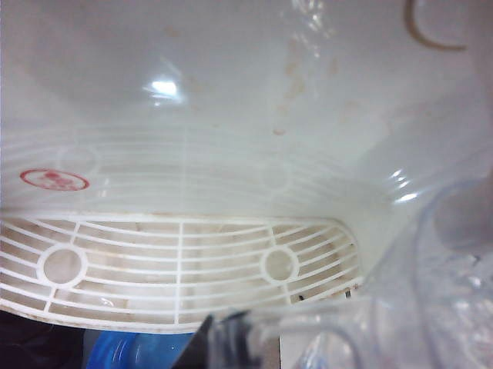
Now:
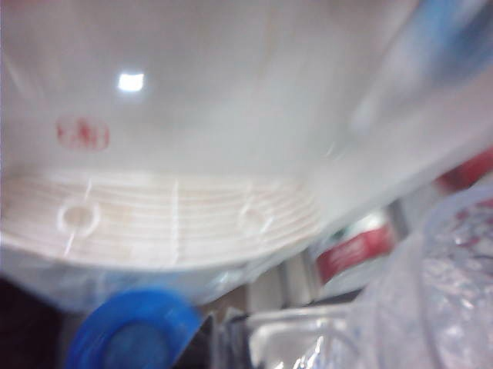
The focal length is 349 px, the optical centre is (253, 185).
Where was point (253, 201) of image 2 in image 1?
[277, 244]
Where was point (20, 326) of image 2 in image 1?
[39, 333]
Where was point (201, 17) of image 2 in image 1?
[177, 37]
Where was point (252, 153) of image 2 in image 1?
[276, 194]
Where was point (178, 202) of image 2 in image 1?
[184, 245]
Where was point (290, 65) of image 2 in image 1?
[330, 102]
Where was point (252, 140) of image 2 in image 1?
[275, 183]
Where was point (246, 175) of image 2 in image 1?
[269, 213]
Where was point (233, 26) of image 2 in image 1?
[234, 50]
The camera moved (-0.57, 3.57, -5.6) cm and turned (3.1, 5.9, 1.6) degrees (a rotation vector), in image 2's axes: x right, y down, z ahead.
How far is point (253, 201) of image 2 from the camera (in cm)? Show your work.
Same point in image 1: (277, 244)
Lens distortion: small
Corrected for the turn = (277, 244) rotated by (-3.1, -5.9, -1.6) degrees = (243, 263)
Shift in y = 263 - 201 = 62 px
Pixels from centre = 263 - 185 = 78 px
Depth = (focal length * move down - pixels from centre * move ahead) / shift = (349 * 3.57 - 78 * (-5.6)) / 62 = (1245.93 - (-436.8)) / 62 = 1682.73 / 62 = 27.1 cm
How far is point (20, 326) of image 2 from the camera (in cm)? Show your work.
Same point in image 1: (39, 333)
Lens distortion: small
Corrected for the turn = (39, 333) rotated by (-3.1, -5.9, -1.6) degrees = (-16, 375)
Shift in y = 375 - 326 = 49 px
Pixels from centre = 375 - 185 = 190 px
Depth = (focal length * move down - pixels from centre * move ahead) / shift = (349 * 3.57 - 190 * (-5.6)) / 49 = (1245.93 - (-1064)) / 49 = 2309.93 / 49 = 47.1 cm
